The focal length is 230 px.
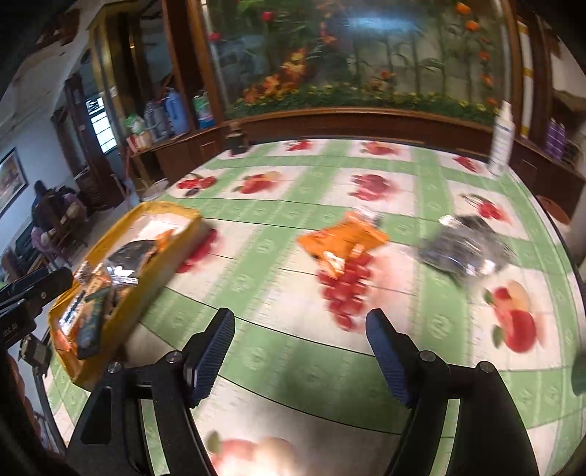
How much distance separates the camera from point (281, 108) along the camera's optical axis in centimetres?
109.9

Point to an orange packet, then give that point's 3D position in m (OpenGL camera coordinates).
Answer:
[340,241], at (0.041, 0.011, -0.224)

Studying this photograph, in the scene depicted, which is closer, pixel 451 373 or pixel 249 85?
pixel 451 373

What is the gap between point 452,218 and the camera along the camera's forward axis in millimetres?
229

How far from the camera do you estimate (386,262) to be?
22.3 cm

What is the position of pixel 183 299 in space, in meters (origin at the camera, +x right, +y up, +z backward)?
(-0.131, -0.053, -0.229)

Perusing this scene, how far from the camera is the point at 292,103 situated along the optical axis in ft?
3.500

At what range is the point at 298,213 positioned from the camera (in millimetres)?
311

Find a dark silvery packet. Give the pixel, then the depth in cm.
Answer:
(461, 249), 16.8 cm

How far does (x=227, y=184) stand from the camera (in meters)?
0.425

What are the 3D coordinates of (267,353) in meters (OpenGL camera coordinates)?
(-0.026, -0.084, -0.174)

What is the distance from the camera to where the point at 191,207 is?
0.386 meters

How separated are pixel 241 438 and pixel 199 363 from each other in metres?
0.112

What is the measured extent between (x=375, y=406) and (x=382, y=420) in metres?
0.013

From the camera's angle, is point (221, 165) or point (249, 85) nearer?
point (221, 165)

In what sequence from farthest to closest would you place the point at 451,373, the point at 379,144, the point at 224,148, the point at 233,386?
the point at 224,148
the point at 379,144
the point at 233,386
the point at 451,373

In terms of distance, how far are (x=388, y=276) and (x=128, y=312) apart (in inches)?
11.23

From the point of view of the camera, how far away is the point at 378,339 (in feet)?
0.305

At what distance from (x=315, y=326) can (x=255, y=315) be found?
0.058m

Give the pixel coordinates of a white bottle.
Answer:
(502, 143)
